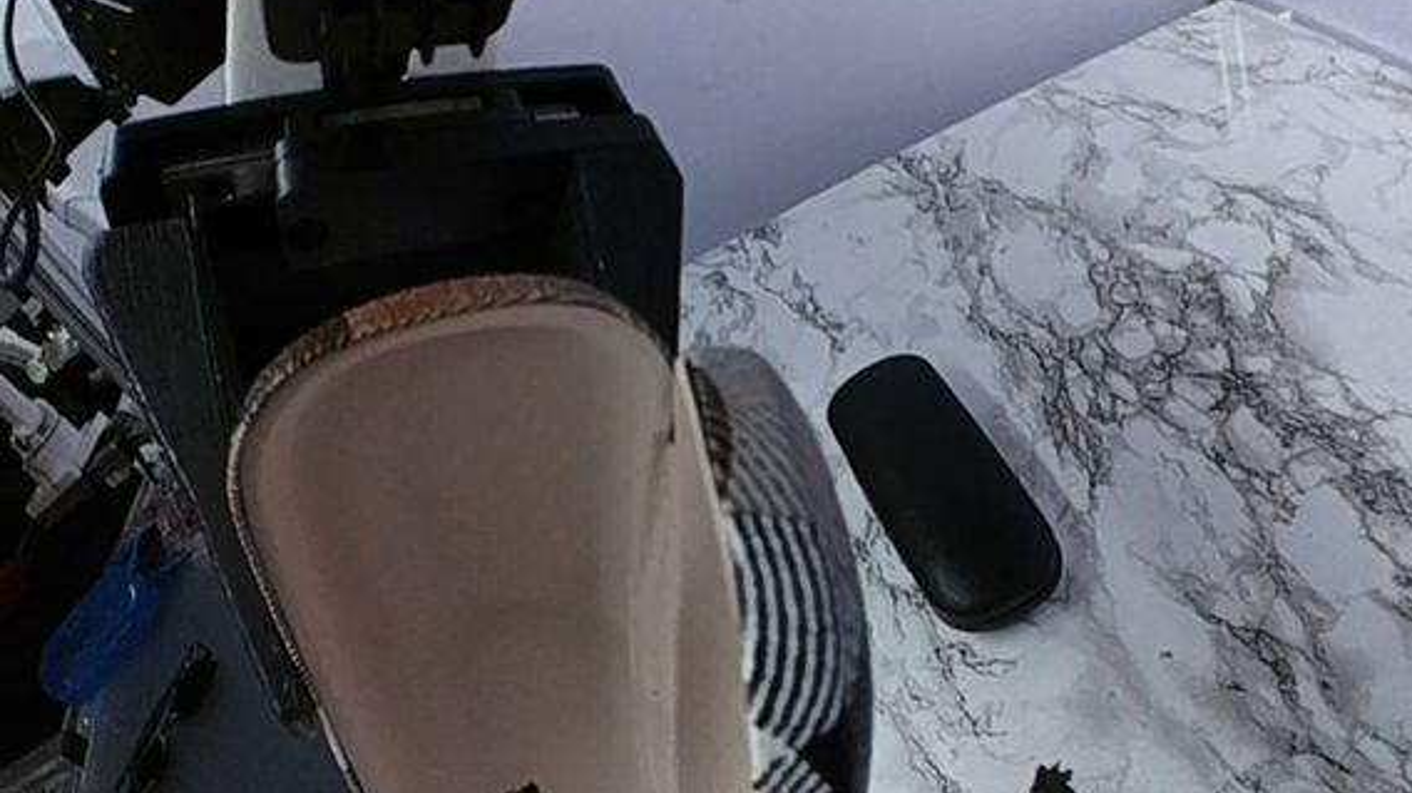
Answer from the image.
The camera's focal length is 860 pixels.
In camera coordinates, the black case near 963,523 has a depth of 353 mm.
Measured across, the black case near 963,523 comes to 59 mm.
